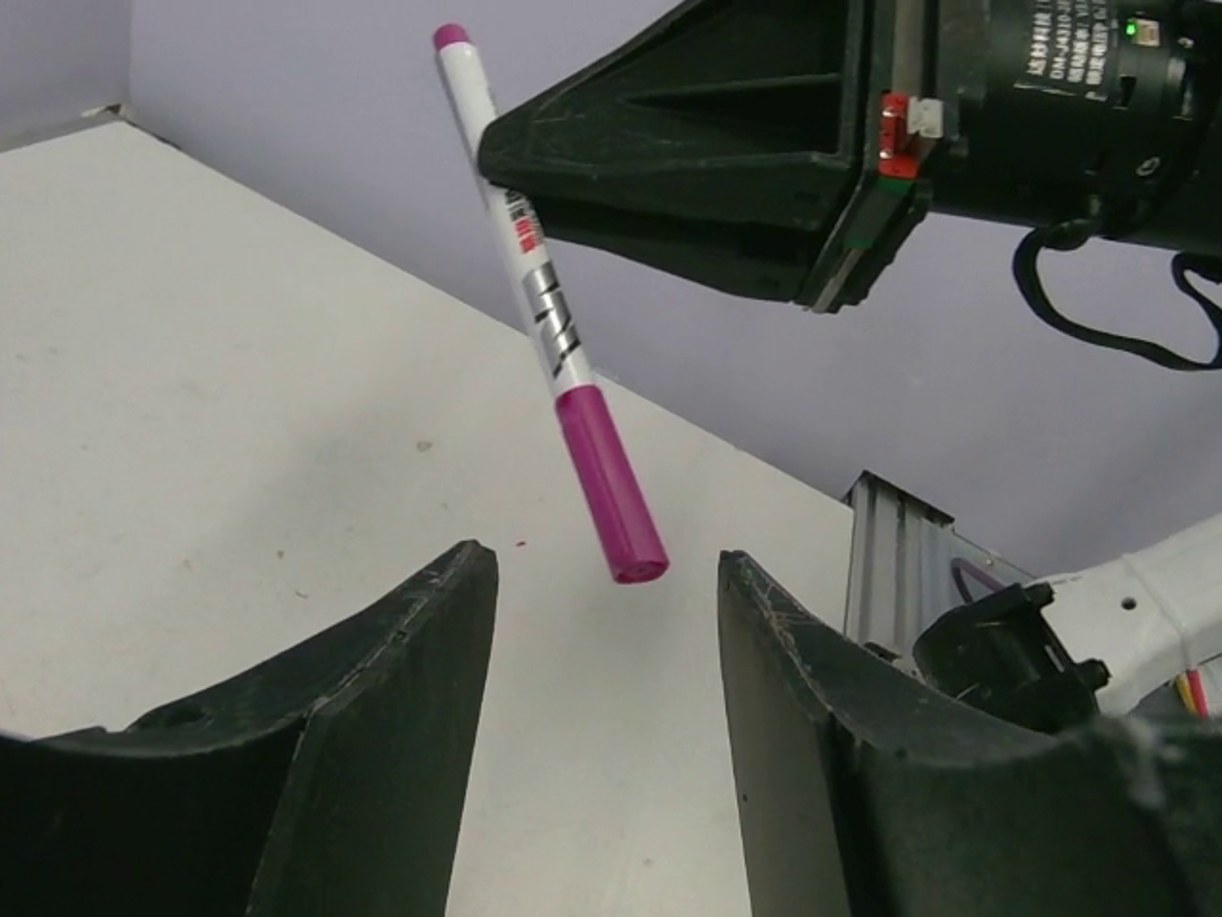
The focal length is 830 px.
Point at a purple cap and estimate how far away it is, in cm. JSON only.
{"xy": [631, 543], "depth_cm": 16.3}
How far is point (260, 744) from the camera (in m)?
0.06
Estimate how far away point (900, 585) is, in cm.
65.5
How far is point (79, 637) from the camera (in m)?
0.37
